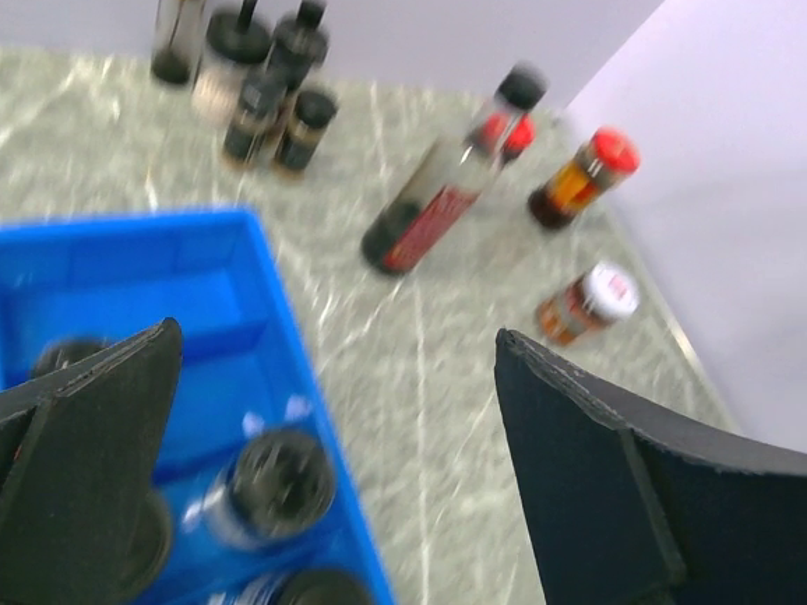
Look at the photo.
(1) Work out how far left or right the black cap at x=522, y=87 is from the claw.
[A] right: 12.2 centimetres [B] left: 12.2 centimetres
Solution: A
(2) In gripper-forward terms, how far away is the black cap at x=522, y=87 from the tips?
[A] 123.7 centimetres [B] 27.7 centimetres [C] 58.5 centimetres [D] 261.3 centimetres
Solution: B
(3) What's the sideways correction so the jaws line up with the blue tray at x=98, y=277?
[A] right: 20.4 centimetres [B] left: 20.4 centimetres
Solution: B
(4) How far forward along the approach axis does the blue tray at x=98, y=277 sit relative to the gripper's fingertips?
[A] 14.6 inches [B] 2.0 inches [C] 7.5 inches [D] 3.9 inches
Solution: C
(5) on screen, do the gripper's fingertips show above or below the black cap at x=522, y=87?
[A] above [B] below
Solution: B
